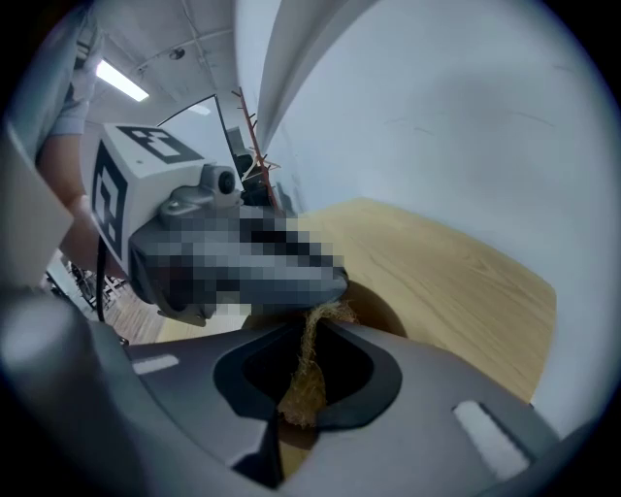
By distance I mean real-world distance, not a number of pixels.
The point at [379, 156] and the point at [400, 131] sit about 0.10 m from each other.
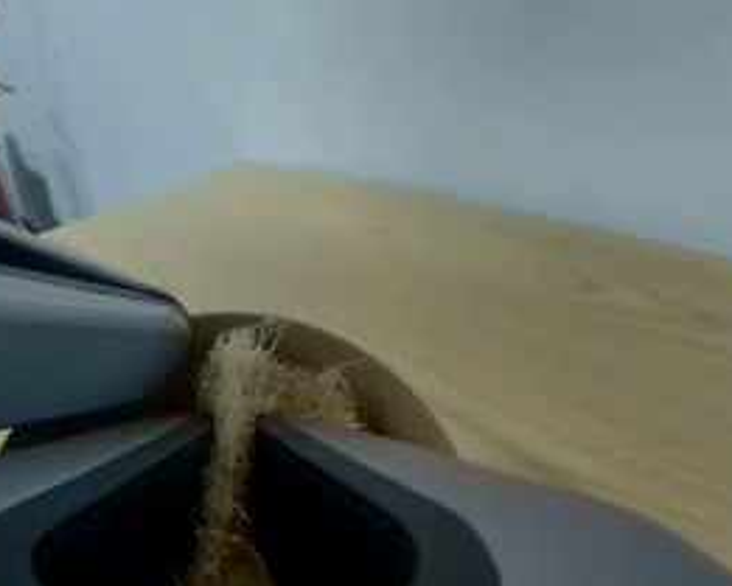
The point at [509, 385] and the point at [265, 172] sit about 0.37 m from each other.
